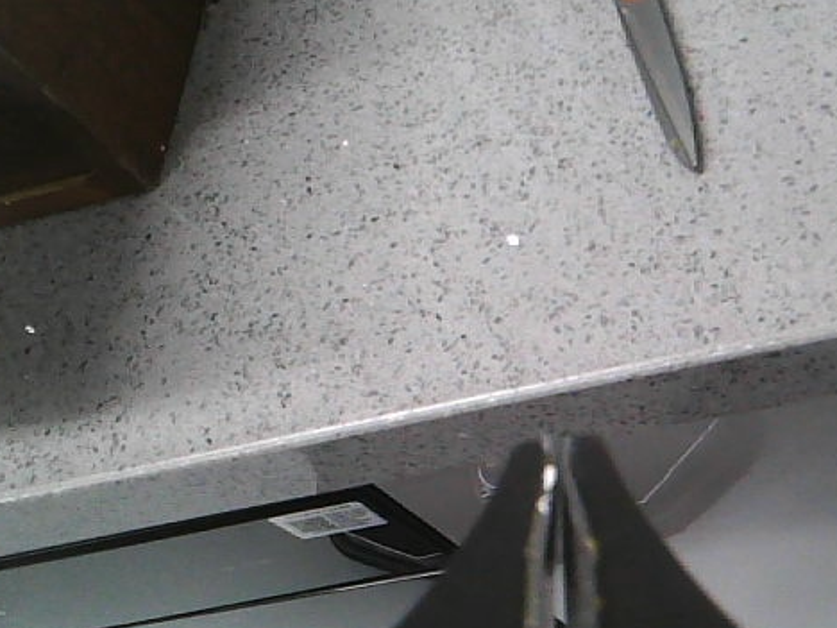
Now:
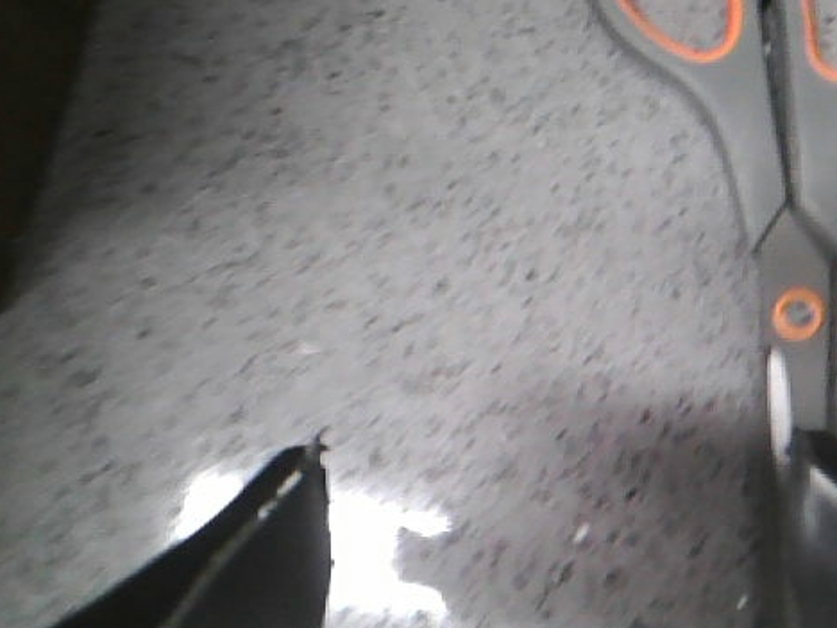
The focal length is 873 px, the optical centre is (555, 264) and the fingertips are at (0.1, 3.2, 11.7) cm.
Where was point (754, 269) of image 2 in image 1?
out of view
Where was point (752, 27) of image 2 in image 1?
out of view
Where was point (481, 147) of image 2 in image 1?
[429, 8]
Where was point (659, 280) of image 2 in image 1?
[551, 19]
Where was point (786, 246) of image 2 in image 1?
out of view
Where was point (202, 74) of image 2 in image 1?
[261, 42]
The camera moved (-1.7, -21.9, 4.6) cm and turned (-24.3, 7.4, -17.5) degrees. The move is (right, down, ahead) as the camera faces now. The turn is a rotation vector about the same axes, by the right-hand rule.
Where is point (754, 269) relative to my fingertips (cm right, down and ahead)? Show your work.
In image 1: out of view, so can't triangulate
Depth by eye ≈ 21.1 cm
Right of the camera = (x - centre x) * depth / focal length = (754 - 555) * 21.1 / 873 = 4.8 cm
Down from the camera = (y - centre y) * depth / focal length = (269 - 264) * 21.1 / 873 = 0.1 cm
Offset = (right, down, depth) - fingertips = (4.8, 0.1, 21.1) - (0.1, 3.2, 11.7) = (4.7, -3.1, 9.4) cm
If I closed now, would that point be between the fingertips? no
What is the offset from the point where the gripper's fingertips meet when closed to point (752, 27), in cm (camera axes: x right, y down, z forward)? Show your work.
In image 1: out of view, so can't triangulate
Depth by eye ≈ 21.1 cm
Right of the camera = (x - centre x) * depth / focal length = (752 - 555) * 21.1 / 873 = 4.8 cm
Down from the camera = (y - centre y) * depth / focal length = (27 - 264) * 21.1 / 873 = -5.7 cm
Offset = (right, down, depth) - fingertips = (4.8, -5.7, 21.1) - (0.1, 3.2, 11.7) = (4.7, -8.9, 9.4) cm
If I closed now, would that point be between the fingertips? no
